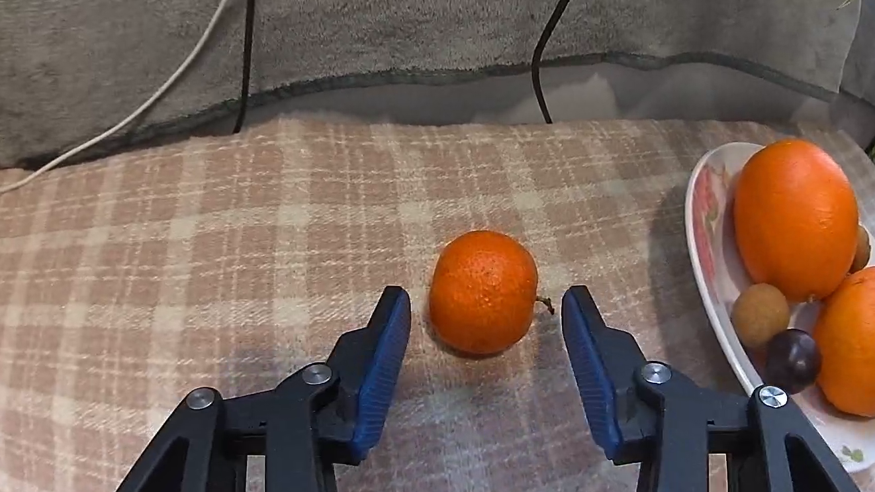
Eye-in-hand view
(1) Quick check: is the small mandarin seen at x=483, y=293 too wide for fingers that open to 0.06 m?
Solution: no
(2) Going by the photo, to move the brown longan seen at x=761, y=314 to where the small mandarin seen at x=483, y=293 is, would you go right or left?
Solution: left
